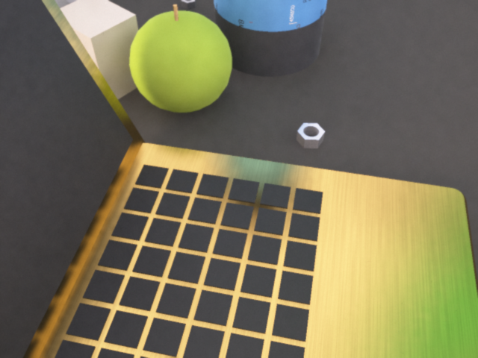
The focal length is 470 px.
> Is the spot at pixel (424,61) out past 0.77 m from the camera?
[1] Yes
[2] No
2
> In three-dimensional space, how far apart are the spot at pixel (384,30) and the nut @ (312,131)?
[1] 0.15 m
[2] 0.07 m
1
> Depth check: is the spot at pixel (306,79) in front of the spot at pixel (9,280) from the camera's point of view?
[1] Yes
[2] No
2
